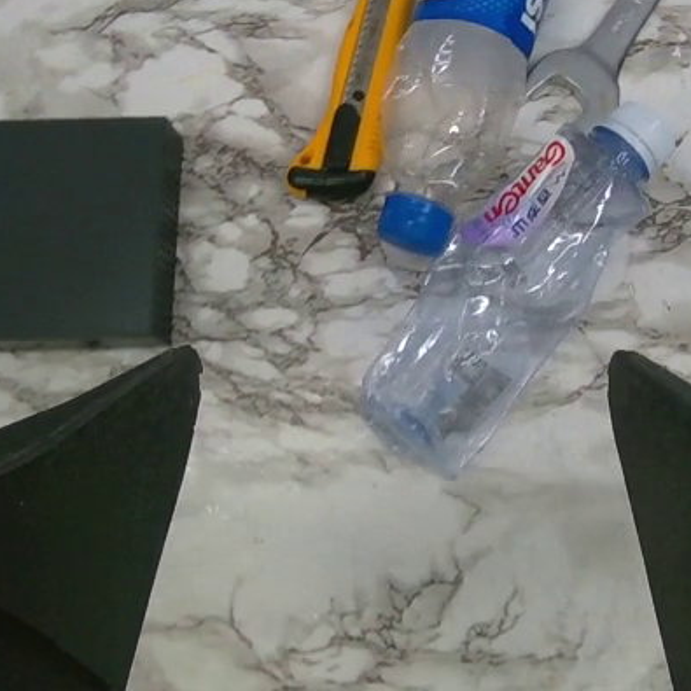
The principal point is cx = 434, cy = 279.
I need the 3D location of the bottle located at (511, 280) in the camera's coordinate frame (x right, y up, z backward). What is it in cm?
(3.5, 0.0, -31.1)
